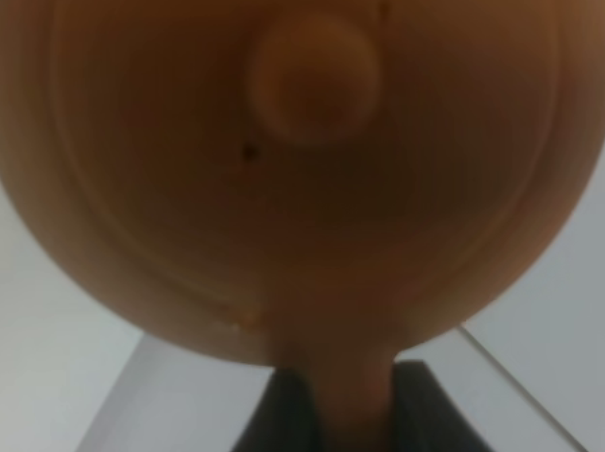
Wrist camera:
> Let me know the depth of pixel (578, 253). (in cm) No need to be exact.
32 centimeters
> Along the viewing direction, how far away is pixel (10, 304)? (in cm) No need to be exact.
31 centimeters
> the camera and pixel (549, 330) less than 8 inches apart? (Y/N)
N
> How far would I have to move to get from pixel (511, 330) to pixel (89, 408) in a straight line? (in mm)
271 millimeters
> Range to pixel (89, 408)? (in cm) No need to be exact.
50 centimeters
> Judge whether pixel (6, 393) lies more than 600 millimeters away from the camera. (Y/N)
N
